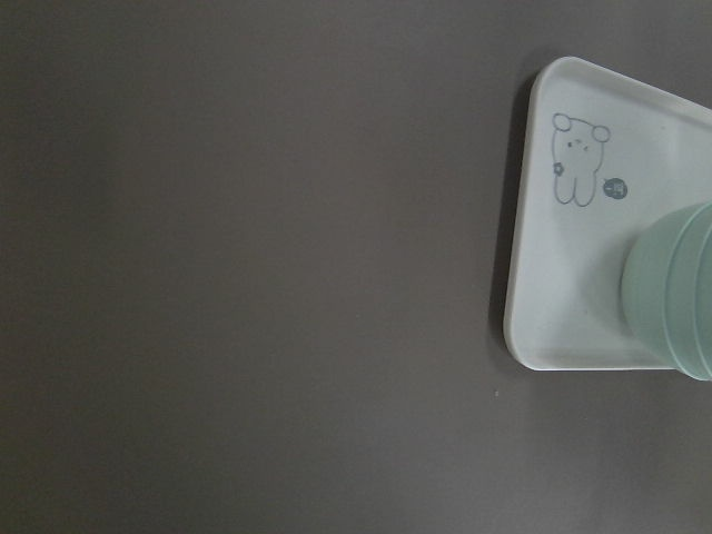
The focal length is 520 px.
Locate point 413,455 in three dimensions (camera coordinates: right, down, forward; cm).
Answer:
(3.7, 12.2, 34.1)

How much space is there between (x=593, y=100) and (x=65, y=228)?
35.7cm

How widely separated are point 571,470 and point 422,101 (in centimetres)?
30.6

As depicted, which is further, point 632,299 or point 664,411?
point 664,411

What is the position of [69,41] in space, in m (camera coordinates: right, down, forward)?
(-0.130, -0.104, 0.234)

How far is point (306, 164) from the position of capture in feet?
0.950

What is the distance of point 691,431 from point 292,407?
0.398 m

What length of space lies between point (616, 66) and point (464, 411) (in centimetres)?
28.2

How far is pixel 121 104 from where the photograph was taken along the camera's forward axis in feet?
0.807

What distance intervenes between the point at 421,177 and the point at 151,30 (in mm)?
168

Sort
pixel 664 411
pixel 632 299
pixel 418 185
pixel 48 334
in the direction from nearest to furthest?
pixel 48 334 < pixel 418 185 < pixel 632 299 < pixel 664 411

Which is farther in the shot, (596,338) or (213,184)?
(596,338)

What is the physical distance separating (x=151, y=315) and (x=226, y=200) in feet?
0.229

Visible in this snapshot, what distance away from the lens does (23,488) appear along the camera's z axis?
24.3 centimetres

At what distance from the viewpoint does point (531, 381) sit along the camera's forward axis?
1.252 ft

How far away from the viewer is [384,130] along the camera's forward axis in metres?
0.309

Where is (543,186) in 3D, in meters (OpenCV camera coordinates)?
(0.133, -0.060, 0.368)

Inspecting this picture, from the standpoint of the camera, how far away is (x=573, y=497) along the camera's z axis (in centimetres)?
41.4

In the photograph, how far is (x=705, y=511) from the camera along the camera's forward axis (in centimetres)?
50.3

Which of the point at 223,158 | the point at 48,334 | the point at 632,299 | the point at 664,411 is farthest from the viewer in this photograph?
the point at 664,411

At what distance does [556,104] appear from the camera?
1.199 ft

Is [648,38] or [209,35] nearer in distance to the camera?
[209,35]

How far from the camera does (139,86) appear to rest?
0.248m
